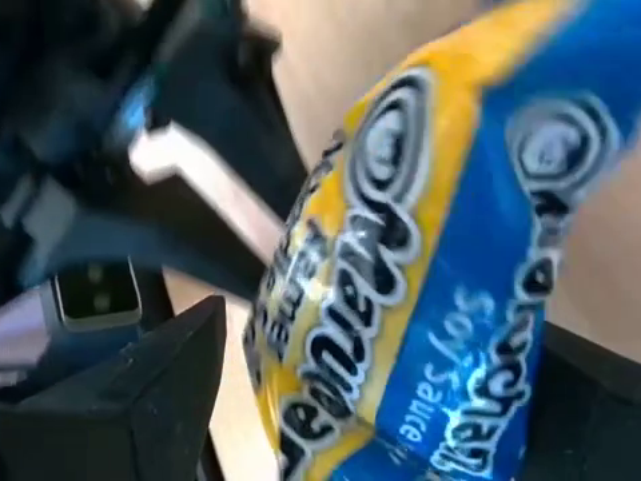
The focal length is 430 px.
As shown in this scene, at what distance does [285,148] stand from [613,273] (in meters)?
0.09

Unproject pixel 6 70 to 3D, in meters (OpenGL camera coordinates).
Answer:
(-0.079, 0.043, -0.104)

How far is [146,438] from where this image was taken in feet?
0.19

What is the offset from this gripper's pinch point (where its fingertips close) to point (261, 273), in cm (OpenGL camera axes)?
(-2.4, 0.8, -3.0)

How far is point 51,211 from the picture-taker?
0.377 ft

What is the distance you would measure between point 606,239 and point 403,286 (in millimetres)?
67

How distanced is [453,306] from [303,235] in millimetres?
31

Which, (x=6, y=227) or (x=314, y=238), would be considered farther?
(x=6, y=227)

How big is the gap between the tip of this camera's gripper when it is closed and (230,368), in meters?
0.13

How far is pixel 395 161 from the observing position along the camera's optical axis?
69 millimetres

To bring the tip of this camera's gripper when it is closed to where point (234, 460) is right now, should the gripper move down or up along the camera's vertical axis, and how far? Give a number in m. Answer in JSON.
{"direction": "down", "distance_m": 0.091}

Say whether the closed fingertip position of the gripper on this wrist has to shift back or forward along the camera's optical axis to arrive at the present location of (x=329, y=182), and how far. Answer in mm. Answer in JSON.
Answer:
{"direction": "back", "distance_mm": 30}

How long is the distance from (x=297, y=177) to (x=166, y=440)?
0.08 metres

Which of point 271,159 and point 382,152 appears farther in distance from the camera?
point 271,159

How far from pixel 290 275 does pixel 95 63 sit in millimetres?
76

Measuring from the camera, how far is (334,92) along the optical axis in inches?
7.00

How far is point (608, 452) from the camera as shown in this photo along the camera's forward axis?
0.06 m

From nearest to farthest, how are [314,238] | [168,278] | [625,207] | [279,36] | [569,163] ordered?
[569,163] → [314,238] → [625,207] → [279,36] → [168,278]

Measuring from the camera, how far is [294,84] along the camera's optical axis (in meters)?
0.19

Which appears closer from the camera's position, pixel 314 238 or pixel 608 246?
pixel 314 238

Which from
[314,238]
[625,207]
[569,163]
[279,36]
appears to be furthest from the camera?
[279,36]

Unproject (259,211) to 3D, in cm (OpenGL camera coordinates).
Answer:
(-2.9, 1.4, -20.6)

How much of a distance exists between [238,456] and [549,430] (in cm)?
17.4

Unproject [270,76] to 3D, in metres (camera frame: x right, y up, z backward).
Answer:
(-0.016, 0.051, -0.136)

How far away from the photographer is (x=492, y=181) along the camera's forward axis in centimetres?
6.3

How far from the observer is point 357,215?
0.07 meters

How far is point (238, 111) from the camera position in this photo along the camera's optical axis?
11.2 centimetres
